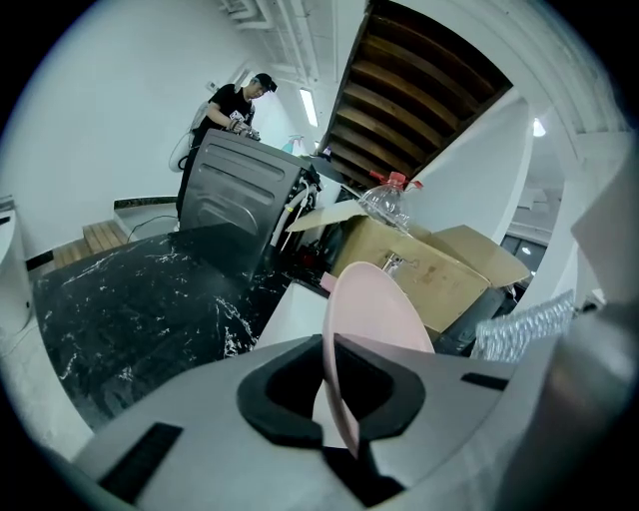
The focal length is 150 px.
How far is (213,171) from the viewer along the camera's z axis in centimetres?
51.0

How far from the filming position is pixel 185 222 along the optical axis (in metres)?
0.589

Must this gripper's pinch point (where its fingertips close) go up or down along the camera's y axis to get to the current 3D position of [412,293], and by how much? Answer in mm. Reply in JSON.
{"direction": "down", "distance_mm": 67}

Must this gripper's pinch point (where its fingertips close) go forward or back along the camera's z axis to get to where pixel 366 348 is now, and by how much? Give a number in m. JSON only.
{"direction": "back", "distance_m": 0.031}

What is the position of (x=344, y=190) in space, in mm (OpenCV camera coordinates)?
(148, -439, 911)

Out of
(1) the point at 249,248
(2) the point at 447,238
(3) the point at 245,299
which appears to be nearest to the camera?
(3) the point at 245,299

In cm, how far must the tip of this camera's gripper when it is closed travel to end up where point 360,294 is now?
7.1

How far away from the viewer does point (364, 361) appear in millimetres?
67

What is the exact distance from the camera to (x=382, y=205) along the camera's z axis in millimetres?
525

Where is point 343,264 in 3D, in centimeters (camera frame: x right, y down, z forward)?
(7.6, 2.2, 51.5)

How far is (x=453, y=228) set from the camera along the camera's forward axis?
0.809m

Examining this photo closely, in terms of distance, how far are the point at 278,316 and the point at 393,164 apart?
2139 mm

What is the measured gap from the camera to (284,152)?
18.64 inches

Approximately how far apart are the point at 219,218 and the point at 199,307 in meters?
0.553

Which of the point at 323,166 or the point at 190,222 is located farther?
the point at 323,166

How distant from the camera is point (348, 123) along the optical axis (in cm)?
142.2

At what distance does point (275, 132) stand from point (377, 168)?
2070 millimetres

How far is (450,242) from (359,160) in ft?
5.662

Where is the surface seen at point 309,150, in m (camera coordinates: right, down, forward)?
(-0.345, -2.916, 3.538)

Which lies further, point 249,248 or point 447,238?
point 447,238

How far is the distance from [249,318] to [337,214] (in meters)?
0.399

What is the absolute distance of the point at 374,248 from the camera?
1.411 feet

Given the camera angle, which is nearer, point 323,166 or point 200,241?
point 200,241

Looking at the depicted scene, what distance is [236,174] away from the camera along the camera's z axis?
0.510 meters

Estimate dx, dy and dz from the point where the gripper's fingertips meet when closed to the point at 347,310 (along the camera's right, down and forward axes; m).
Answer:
(0.019, 0.001, 0.040)

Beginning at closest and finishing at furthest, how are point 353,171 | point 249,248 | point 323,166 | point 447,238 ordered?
1. point 249,248
2. point 447,238
3. point 323,166
4. point 353,171

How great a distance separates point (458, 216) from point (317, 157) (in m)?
1.223
